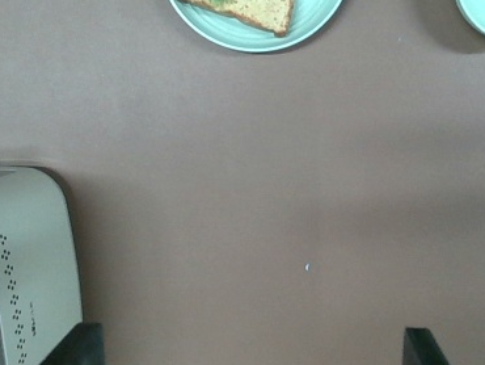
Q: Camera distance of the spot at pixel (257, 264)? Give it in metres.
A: 0.571 m
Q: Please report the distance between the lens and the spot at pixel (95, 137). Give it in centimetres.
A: 56.5 cm
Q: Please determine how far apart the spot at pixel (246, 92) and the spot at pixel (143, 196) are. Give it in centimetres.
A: 16.1 cm
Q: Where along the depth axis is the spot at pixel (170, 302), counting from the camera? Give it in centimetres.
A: 58.8 cm
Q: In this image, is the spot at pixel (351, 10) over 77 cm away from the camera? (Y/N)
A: N
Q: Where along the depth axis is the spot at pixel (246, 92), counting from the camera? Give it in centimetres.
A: 54.2 cm
